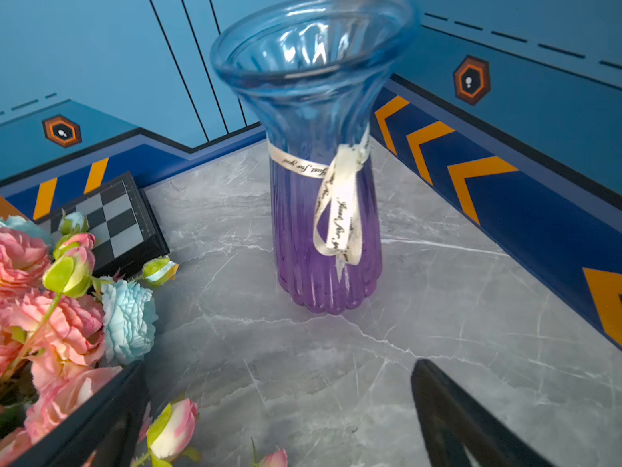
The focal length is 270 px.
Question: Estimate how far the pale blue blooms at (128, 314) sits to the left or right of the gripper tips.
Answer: 4.9 inches left

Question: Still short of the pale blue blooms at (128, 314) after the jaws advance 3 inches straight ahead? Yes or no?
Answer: yes

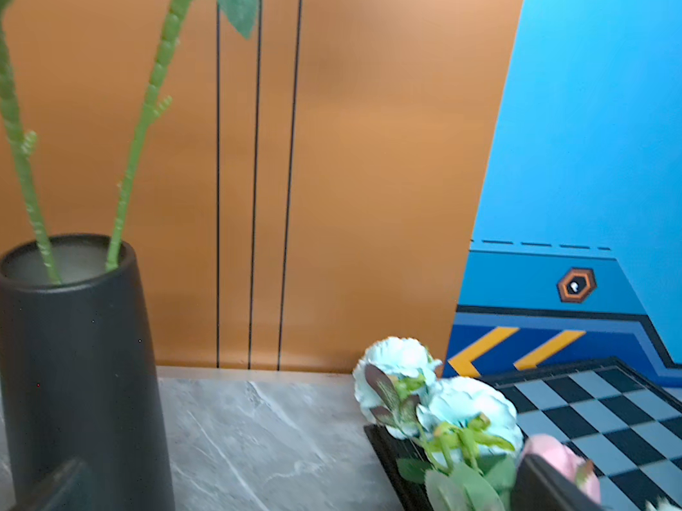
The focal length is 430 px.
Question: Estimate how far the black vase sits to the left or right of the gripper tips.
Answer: 4.7 inches left

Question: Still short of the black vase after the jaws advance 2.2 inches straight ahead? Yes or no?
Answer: yes

